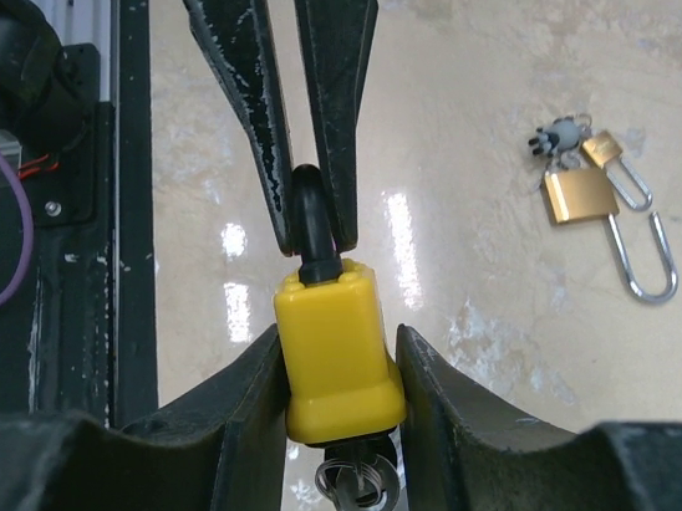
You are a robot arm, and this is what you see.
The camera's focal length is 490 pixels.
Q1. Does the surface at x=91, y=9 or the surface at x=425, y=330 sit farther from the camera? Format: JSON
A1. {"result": "surface at x=91, y=9"}

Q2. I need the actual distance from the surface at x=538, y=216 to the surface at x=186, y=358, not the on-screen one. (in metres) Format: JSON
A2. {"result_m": 0.331}

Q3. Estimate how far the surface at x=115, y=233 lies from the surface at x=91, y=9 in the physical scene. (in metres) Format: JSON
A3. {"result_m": 0.265}

